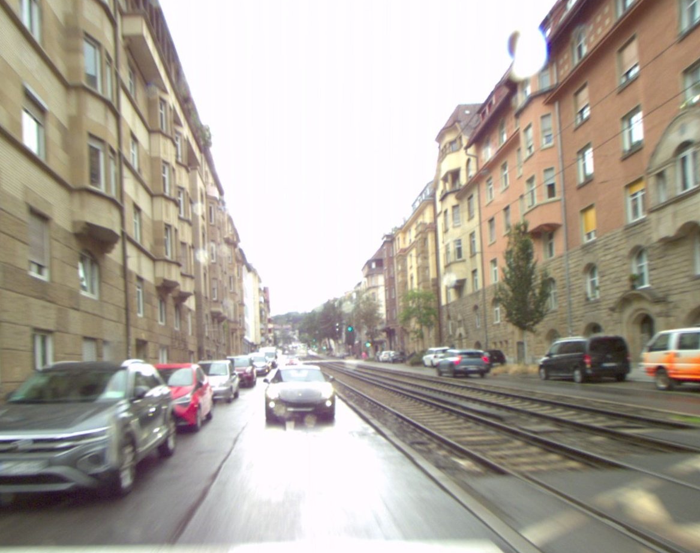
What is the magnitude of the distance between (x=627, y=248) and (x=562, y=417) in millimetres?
17632

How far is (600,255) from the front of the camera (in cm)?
3093

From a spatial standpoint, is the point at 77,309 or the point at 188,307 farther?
the point at 188,307

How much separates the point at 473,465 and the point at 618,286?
956 inches

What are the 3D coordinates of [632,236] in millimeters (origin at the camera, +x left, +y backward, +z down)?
(-13192, -28218, -1637)

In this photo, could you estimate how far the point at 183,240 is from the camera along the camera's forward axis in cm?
3124

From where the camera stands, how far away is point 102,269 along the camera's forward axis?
1876cm

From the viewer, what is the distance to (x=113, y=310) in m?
19.5

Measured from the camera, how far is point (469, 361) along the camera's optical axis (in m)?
28.8

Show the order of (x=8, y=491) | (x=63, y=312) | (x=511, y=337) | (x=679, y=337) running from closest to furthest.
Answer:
(x=8, y=491) < (x=63, y=312) < (x=679, y=337) < (x=511, y=337)

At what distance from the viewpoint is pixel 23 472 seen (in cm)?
482

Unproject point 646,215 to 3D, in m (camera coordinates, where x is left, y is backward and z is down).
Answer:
(-13.25, -27.22, -2.46)

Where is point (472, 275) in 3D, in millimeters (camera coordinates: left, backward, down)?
(-10672, -50952, 213)

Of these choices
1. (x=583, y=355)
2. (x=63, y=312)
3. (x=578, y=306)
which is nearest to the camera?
(x=63, y=312)

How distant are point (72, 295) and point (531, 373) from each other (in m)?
22.3

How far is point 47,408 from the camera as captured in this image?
7.06 m

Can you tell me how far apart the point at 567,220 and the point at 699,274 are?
36.6ft

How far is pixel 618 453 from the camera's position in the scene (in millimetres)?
8916

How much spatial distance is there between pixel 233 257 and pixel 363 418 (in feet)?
171

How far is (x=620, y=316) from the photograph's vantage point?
1122 inches

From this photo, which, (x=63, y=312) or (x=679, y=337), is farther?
(x=679, y=337)

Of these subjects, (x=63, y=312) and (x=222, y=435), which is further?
(x=63, y=312)

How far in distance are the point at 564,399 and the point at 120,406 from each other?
1327cm
